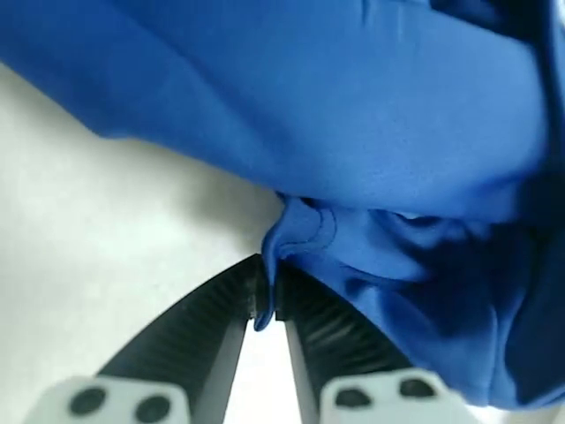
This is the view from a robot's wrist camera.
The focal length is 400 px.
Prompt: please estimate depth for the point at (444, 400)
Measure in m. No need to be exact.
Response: approx. 0.07 m

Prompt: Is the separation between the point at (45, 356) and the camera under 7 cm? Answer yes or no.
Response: no

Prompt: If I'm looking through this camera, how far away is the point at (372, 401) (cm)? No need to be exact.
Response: approx. 7 cm

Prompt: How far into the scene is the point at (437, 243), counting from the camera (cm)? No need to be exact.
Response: approx. 13 cm

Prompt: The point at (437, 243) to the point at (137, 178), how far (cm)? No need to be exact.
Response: approx. 10 cm

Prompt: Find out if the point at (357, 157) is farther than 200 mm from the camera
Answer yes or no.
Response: no

